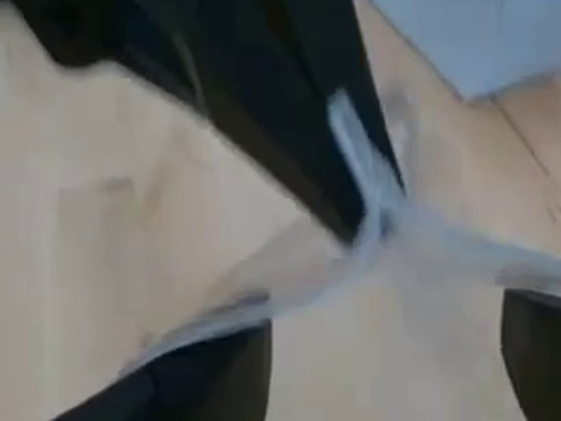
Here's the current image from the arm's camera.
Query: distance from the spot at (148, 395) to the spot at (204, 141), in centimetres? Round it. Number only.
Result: 28
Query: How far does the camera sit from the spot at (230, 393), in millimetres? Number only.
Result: 79
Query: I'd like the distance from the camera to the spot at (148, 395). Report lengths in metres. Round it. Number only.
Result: 0.07
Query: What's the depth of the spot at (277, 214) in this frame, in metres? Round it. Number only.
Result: 0.31
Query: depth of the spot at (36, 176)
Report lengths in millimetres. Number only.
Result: 329
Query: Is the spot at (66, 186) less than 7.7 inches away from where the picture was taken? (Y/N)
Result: N
